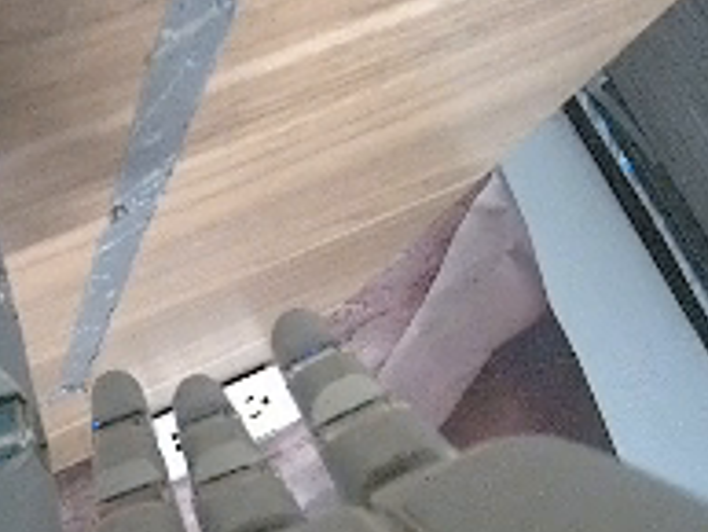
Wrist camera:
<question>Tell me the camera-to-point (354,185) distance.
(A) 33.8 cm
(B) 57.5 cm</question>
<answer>(A) 33.8 cm</answer>
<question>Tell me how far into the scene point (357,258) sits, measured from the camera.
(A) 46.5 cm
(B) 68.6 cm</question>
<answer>(A) 46.5 cm</answer>
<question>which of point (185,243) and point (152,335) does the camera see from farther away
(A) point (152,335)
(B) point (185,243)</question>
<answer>(A) point (152,335)</answer>
